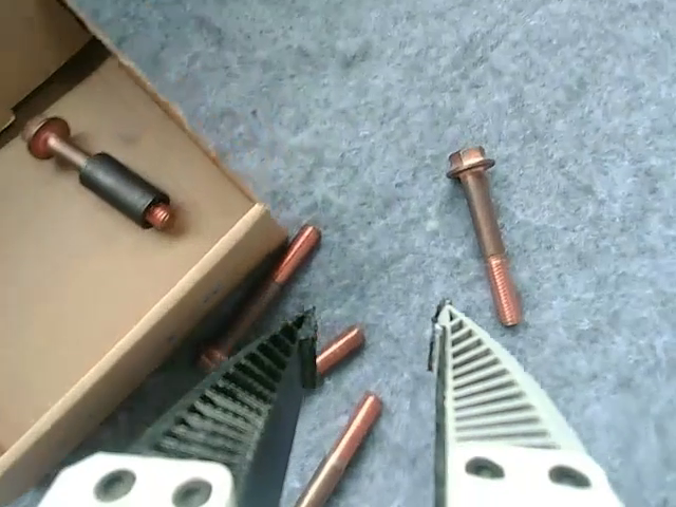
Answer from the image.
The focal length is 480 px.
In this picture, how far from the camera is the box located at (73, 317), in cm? 20.8 cm.
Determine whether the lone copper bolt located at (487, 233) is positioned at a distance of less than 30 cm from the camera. Yep
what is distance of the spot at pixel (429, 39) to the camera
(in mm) I'd estimate 220 mm.
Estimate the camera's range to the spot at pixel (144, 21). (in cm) The camera is 22.8 cm from the spot at pixel (144, 21).
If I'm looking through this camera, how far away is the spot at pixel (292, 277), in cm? 20.8 cm.
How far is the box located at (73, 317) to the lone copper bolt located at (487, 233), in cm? 18.1 cm
